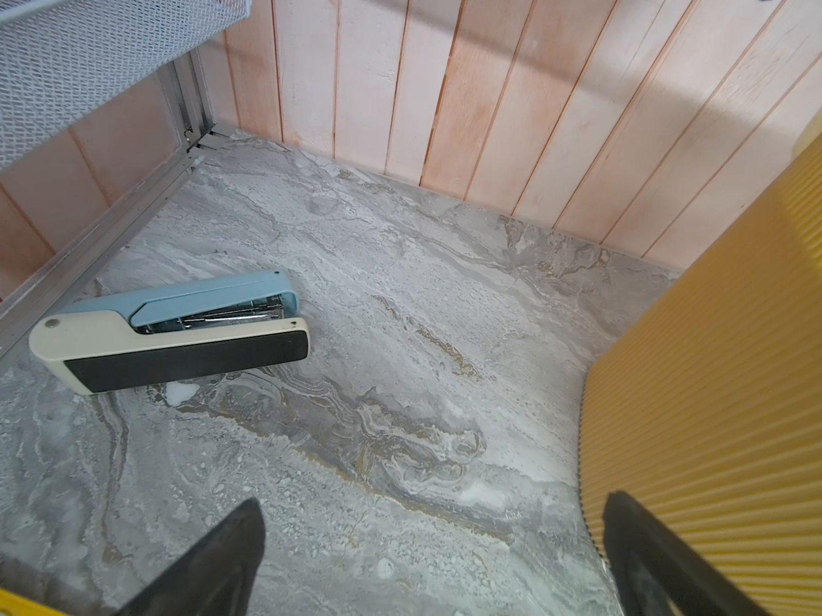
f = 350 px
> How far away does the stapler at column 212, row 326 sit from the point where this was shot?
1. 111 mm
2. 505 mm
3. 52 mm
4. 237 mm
4.
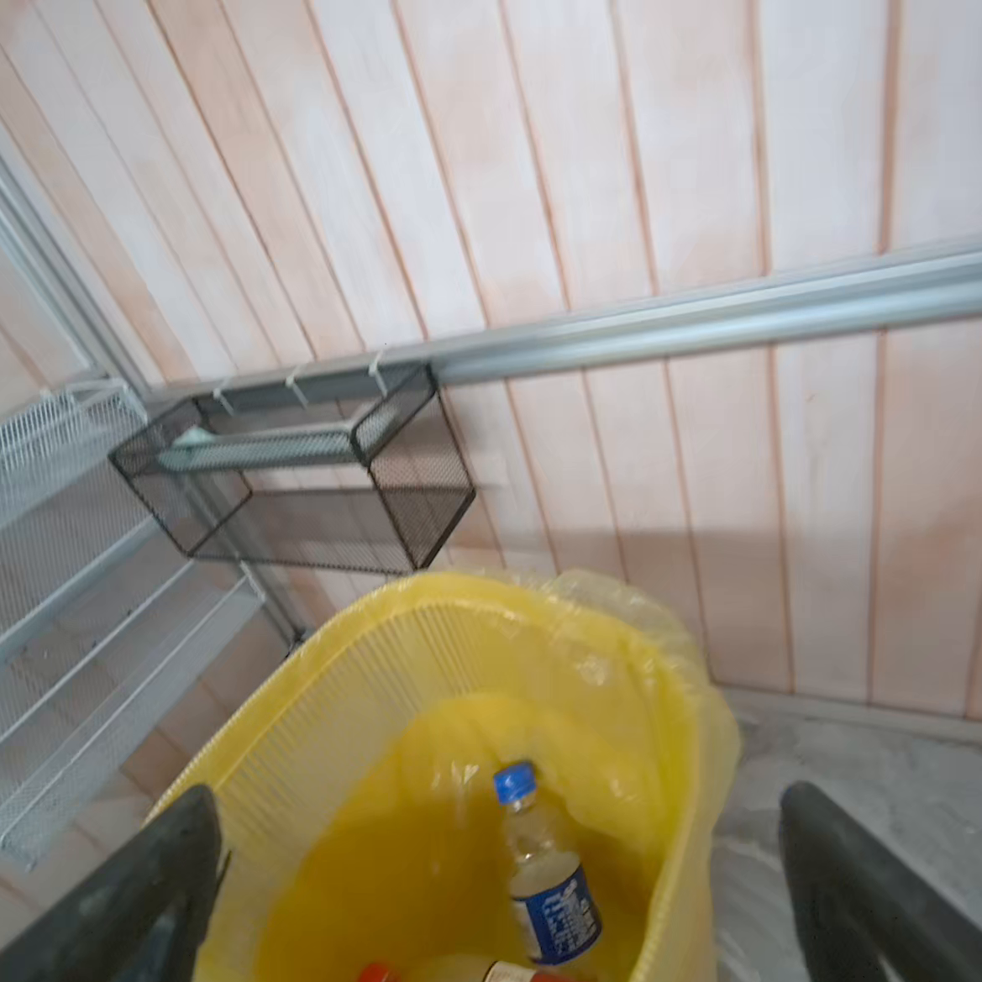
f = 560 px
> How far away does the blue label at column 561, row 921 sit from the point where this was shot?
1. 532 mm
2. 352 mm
2.
